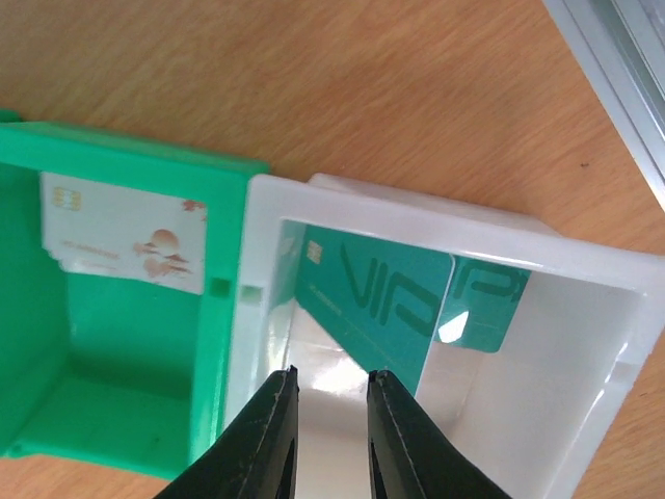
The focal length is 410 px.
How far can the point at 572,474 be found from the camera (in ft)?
0.433

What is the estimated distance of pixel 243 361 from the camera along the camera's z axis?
0.128 meters

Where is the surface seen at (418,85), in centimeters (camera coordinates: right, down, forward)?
(3.7, -6.7, 17.0)

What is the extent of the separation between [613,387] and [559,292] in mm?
36

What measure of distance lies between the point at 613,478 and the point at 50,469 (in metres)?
0.348

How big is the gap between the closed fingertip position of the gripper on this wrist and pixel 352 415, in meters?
0.145

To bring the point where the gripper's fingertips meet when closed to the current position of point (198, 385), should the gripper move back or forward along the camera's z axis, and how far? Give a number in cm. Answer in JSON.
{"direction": "forward", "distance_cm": 3.8}

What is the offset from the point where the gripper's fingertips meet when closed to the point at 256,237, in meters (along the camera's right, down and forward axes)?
(-0.021, -0.036, 0.019)

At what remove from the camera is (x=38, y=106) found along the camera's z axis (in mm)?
188

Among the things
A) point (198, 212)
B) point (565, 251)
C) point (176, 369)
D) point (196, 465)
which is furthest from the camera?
point (176, 369)

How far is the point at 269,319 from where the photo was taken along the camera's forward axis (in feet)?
0.415

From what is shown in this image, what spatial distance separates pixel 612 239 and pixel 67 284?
0.268 metres

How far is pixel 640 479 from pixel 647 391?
0.060 m

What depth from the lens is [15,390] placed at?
0.630ft

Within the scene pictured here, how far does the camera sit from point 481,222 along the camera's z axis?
4.28 inches

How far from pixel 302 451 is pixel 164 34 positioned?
215 mm

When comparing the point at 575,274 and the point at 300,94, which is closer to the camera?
the point at 575,274

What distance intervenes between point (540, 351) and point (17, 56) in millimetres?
254

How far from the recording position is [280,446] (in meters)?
0.073

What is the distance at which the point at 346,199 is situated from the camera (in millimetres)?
109

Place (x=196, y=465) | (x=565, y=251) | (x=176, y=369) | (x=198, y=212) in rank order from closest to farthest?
(x=196, y=465)
(x=565, y=251)
(x=198, y=212)
(x=176, y=369)

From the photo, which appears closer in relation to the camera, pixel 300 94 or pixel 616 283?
pixel 616 283

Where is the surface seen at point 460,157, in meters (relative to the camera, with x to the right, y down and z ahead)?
(0.057, -0.039, 0.178)

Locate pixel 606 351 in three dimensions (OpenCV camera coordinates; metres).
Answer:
(0.081, 0.031, 0.119)

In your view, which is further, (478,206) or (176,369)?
(176,369)

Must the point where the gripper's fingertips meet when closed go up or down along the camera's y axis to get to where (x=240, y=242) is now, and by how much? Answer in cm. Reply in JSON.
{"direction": "up", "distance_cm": 3.5}

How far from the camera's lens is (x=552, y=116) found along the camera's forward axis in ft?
0.554
